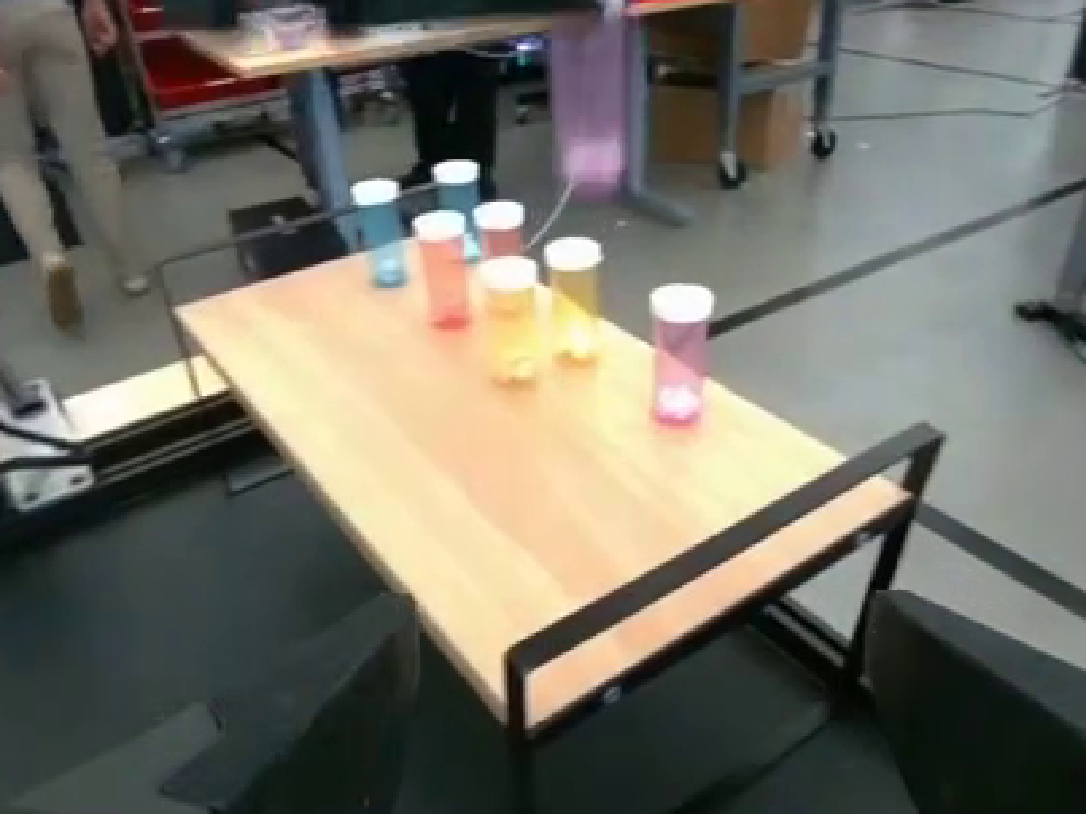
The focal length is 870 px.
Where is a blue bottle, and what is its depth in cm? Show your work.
Position in the image: (375, 192)
Opposite edges: (373, 179), (385, 286)
Apparent size = √((385 − 373)² + (286 − 179)²) = 108 px
Actual size ≈ 6.5 cm
Depth = focal length × actual size / apparent size = 870 × 6.5 / 108 = 52.4 cm
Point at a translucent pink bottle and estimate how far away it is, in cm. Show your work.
Position in the image: (680, 300)
Opposite edges: (681, 284), (681, 424)
Apparent size = 424 − 284 = 140 px
Actual size ≈ 6.7 cm
Depth = focal length × actual size / apparent size = 870 × 6.7 / 140 = 41.6 cm
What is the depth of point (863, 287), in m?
2.82
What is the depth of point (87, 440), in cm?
65.2
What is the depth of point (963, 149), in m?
3.85
